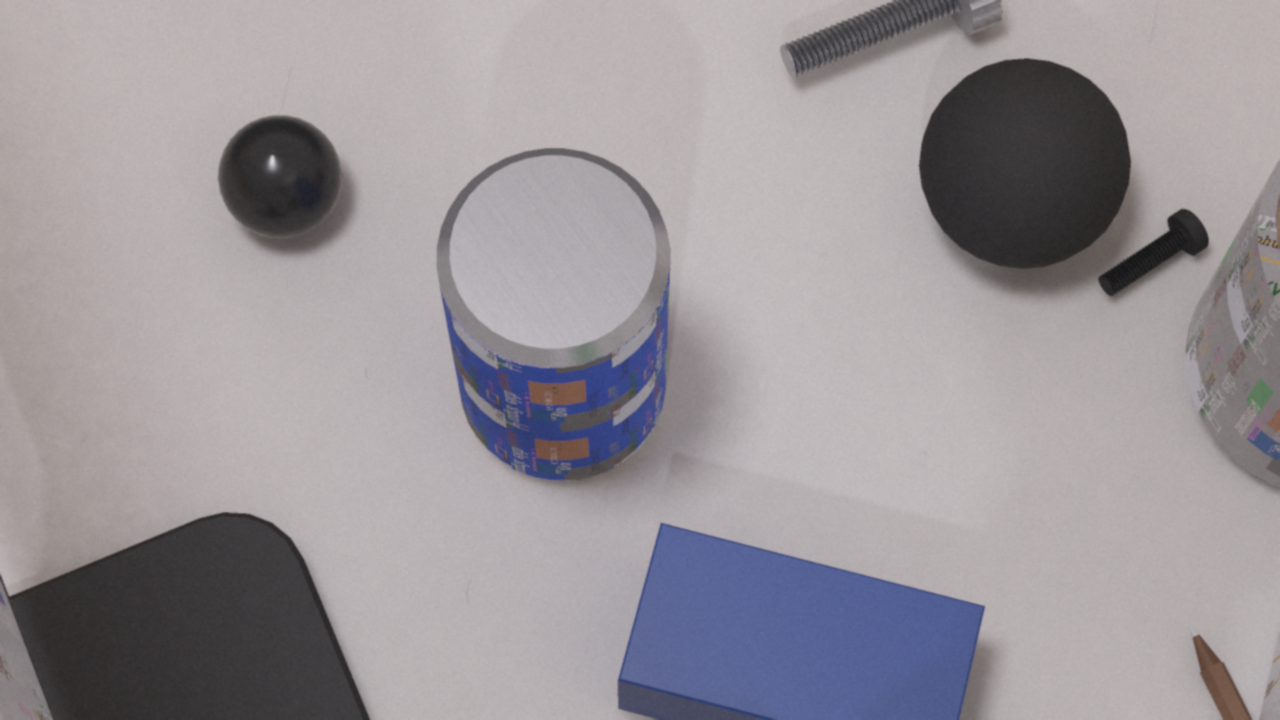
The distance from the camera to the bolt at (884, 29) is 918 millimeters.
From the viewpoint of this photo, the point at (940, 671) is 824 millimeters away.
The distance separating the point at (1103, 281) and the ball at (1025, 163) is roughly 66 millimeters.
The ball at (1025, 163) has a depth from the camera of 853 millimeters.
The can at (557, 311) lies at roughly 775 millimeters from the camera.
